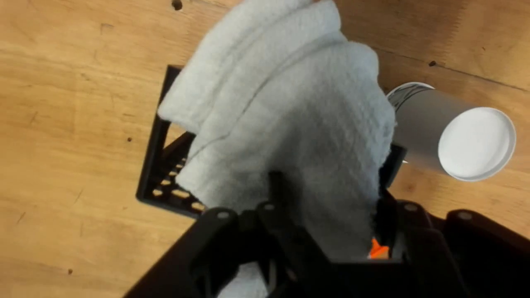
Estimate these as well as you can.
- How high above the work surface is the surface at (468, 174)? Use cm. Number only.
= 9.0
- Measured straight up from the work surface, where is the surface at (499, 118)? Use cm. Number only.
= 9.2
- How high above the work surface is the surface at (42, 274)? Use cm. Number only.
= 0.0
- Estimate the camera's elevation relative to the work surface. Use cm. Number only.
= 28.8
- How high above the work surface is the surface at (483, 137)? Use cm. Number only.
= 9.0
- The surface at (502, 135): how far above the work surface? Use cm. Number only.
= 9.0
